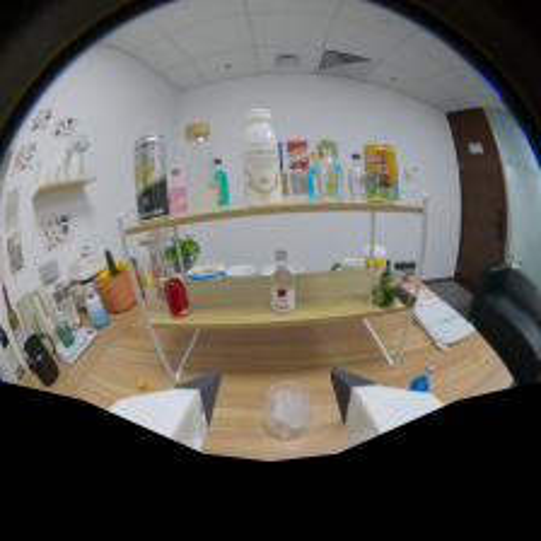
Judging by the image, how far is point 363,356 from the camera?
16.54 inches

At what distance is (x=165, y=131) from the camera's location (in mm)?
1483

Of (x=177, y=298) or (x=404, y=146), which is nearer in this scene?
(x=177, y=298)

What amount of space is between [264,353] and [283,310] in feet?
0.636

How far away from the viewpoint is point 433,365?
233 mm

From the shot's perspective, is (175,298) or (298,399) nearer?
(298,399)

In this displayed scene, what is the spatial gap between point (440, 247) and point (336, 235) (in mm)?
1555

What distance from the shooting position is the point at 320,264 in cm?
220.1

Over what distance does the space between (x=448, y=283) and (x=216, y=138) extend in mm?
3436

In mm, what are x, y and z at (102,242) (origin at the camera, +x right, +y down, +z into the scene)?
(-968, -169, 917)

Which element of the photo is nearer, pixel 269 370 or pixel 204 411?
pixel 204 411

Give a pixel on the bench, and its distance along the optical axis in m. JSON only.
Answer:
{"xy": [303, 363], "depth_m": 0.429}

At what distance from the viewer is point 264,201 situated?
27.1 cm

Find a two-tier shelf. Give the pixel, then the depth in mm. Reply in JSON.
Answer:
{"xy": [278, 312], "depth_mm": 333}

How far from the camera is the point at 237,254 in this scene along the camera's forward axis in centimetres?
218.3

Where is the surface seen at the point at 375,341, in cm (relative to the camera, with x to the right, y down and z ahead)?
(26.1, 17.4, 46.0)

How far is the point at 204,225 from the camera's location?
208.1 cm

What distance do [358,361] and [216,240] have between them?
1957 millimetres

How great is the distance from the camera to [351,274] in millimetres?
469
